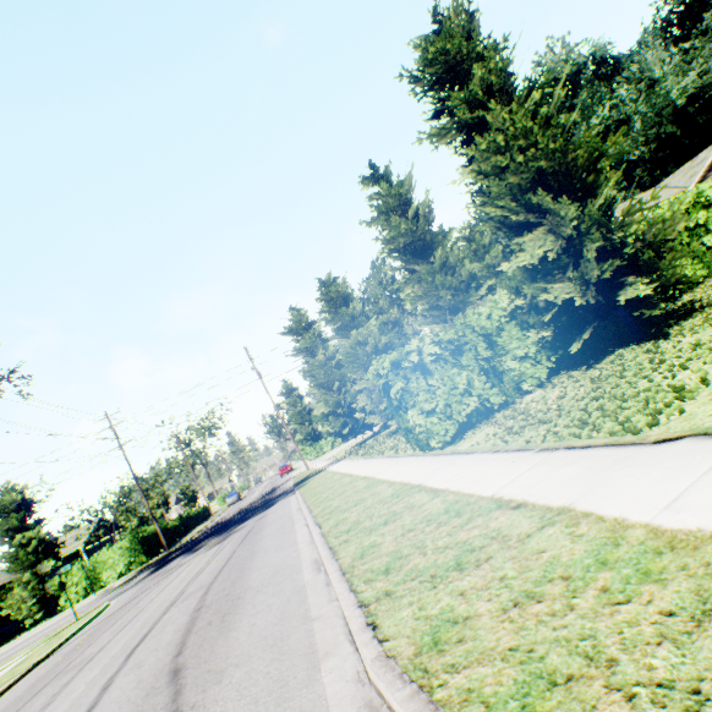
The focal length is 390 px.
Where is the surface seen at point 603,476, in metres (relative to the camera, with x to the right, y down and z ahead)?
(2.34, 1.14, 3.62)

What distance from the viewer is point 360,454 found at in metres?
21.3

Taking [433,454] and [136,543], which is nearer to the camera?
[433,454]

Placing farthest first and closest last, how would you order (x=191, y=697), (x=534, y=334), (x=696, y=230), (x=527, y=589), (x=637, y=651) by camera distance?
(x=696, y=230)
(x=534, y=334)
(x=191, y=697)
(x=527, y=589)
(x=637, y=651)

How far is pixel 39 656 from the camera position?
41.5 feet

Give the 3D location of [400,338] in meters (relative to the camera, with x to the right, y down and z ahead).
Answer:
(4.74, -1.82, 40.64)

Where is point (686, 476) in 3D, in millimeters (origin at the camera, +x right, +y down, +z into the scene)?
(2507, 912, 2890)

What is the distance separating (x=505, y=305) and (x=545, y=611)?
9.17 meters

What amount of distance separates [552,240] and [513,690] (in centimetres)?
906

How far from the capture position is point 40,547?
2941 cm

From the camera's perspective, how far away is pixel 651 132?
42289 mm

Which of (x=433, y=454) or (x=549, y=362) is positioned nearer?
(x=433, y=454)

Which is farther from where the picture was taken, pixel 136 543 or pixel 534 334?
pixel 136 543

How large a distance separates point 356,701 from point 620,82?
255 feet

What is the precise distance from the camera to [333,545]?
6421 millimetres

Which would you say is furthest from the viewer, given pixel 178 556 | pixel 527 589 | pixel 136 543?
pixel 136 543

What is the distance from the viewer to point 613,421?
4956mm

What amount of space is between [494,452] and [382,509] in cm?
221

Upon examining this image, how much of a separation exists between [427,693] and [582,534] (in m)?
1.59

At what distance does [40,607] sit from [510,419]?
36.8m

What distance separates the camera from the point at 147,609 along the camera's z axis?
1074 centimetres

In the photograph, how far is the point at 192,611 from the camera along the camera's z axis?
25.5 feet

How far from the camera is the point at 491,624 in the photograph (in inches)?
98.9
